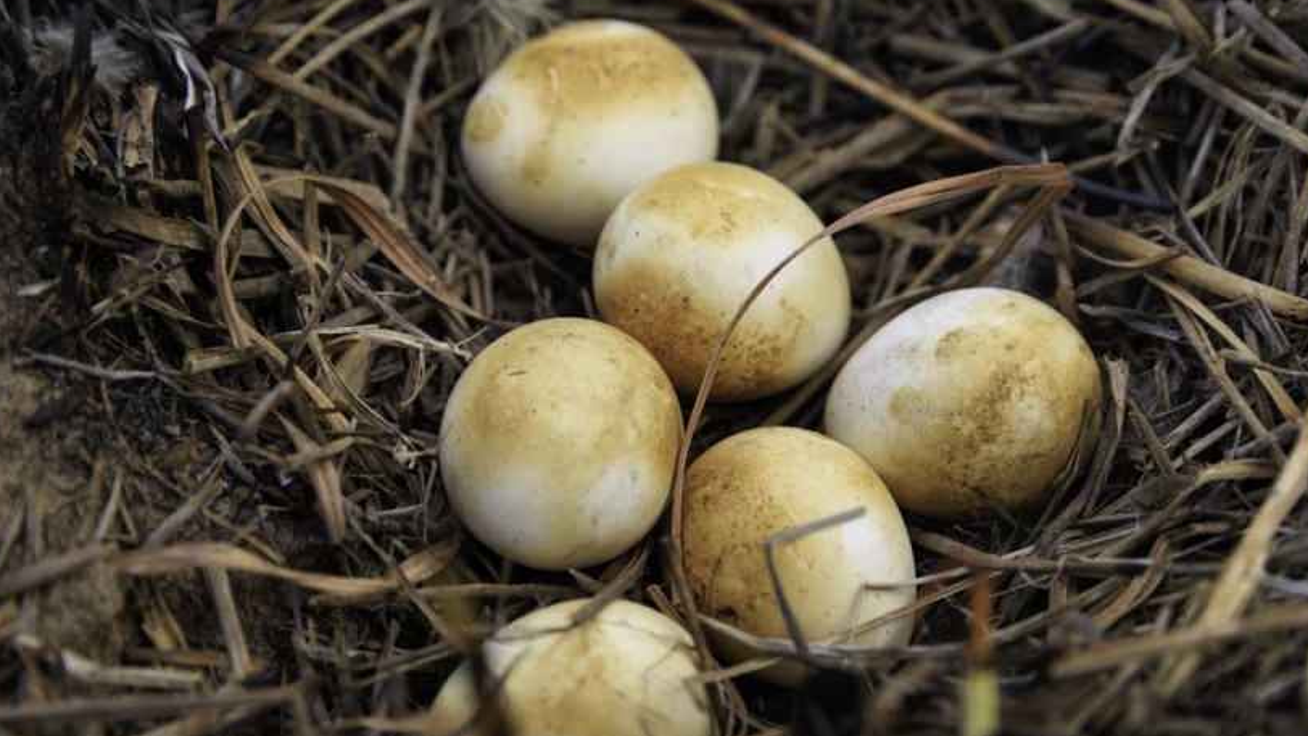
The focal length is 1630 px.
### What is the depth value of the point at (490, 454) (millimetres)? Spell it out.
Two hundred forty-seven millimetres.

### Distance, the egg at (585, 715) to the point at (1184, 654) (millimetres)? Spell it out.
Eighty-one millimetres.

### Relative to the camera, is the point at (256, 522) nearer than the point at (1184, 654)?
Nope.

### Report the depth value at the egg at (585, 715). Answer in millimetres. Spell it out.
Two hundred twenty-eight millimetres.

### Let me know the depth of the pile of eggs. Answer in millimetres. Spell it out.
Two hundred fifty-seven millimetres.

